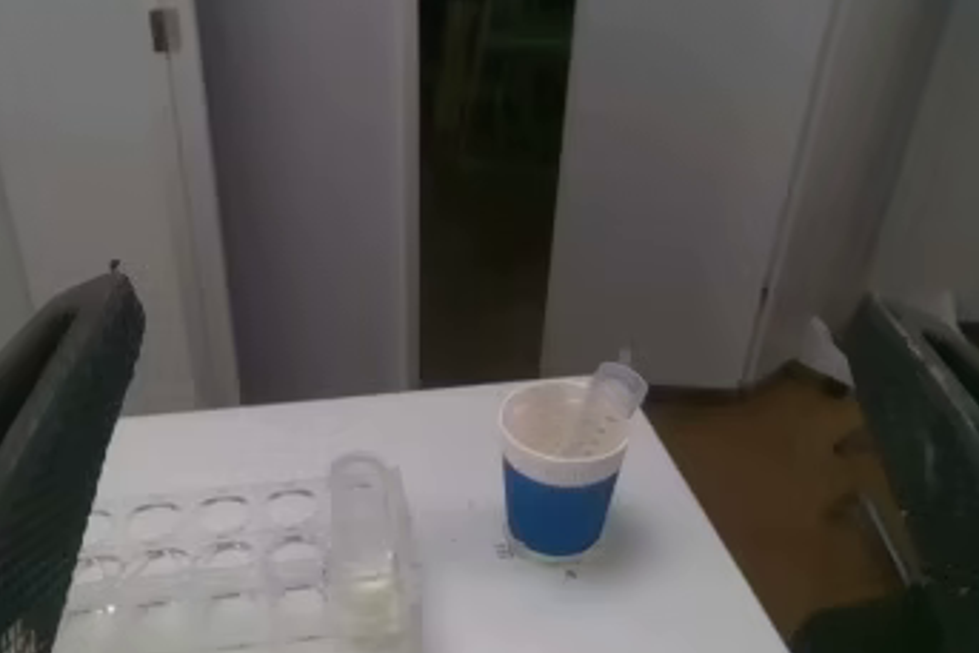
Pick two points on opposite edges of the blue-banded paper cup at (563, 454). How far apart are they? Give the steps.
True size ≈ 10.5 cm
Edges: (563, 380), (563, 557)
Size in pixels = 557 - 380 = 177 px
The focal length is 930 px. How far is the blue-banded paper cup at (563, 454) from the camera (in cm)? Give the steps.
Depth = focal length × true size / size in pixels = 930 × 10.5 / 177 = 55.2 cm
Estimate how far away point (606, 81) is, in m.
1.511
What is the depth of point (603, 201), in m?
1.626
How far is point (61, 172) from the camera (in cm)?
118.8
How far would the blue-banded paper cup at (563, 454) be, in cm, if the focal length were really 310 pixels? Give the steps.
Depth = focal length × true size / size in pixels = 310 × 10.5 / 177 = 18.4 cm
